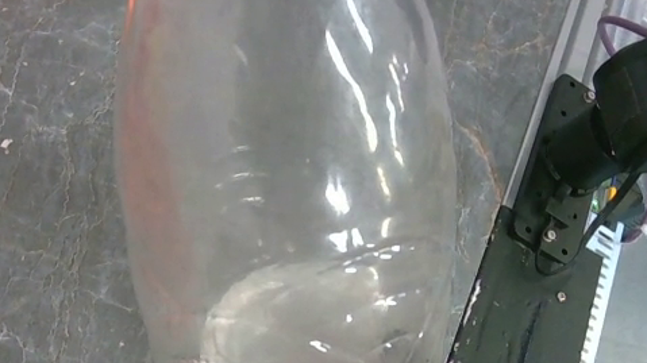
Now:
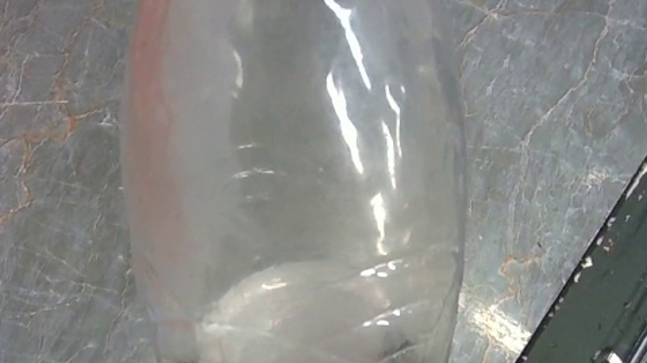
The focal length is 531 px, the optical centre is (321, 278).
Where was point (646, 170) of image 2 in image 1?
[474, 300]
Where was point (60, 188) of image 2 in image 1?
out of view
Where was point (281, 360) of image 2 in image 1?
moved
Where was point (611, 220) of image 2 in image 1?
[456, 345]
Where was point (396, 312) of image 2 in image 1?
moved
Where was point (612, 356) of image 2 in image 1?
out of view
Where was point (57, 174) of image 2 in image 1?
out of view
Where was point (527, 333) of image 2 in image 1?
out of view
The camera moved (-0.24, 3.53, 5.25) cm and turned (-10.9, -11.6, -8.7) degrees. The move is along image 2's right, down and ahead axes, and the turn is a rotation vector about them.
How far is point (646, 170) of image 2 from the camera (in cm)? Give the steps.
Match in image 1: (474, 300)
Lens distortion: small
With the camera's turn undone = (474, 300) rotated by (10.9, 11.6, 8.7) degrees = (603, 230)
Parallax in y = 230 − 170 = 60 px
Pixels from centre = 230 − 278 = -48 px
Depth = (focal length × move down − pixels from centre × move ahead) ÷ parallax = (531 × 3.53 − (-48) × 5.25) ÷ 60 = (1874.43 − (-252)) ÷ 60 = 2126.43 ÷ 60 = 35.4 cm
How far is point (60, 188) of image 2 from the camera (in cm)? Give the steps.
Match in image 1: out of view, so can't triangulate
Estimated depth ≈ 29.4 cm
